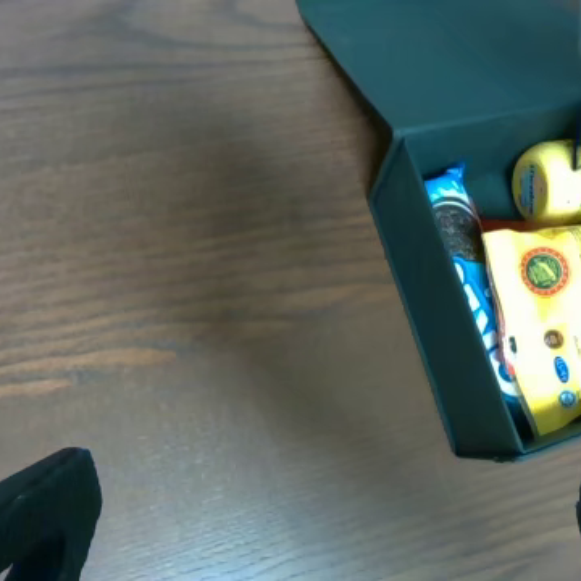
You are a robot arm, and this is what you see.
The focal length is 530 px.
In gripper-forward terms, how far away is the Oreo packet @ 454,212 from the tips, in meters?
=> about 0.238 meters
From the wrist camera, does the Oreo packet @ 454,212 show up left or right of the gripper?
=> right
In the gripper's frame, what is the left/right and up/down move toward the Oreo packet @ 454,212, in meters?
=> right: 0.073 meters and down: 0.025 meters
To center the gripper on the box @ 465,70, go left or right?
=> right
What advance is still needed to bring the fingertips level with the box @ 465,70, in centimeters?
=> about 29.9 centimeters
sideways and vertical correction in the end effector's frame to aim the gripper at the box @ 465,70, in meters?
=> right: 0.085 meters and up: 0.052 meters
